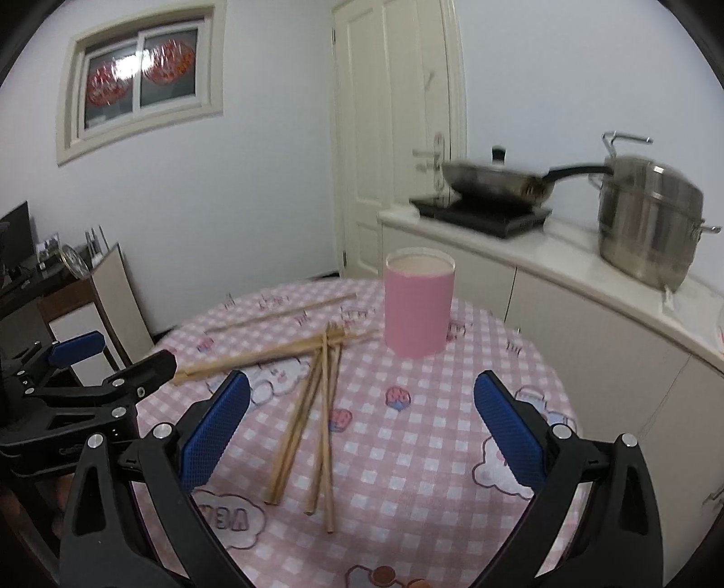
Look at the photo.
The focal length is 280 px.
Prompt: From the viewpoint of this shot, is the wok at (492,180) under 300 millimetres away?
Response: no

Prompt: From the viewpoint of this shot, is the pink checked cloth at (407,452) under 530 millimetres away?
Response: yes

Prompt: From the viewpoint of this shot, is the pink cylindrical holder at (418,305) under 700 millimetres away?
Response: yes

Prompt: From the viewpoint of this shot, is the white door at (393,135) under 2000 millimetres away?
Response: yes

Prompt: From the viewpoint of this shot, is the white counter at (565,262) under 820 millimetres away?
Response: yes

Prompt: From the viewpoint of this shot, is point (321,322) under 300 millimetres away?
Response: no

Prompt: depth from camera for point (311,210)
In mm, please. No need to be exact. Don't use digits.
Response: one thousand seven hundred twenty-five millimetres

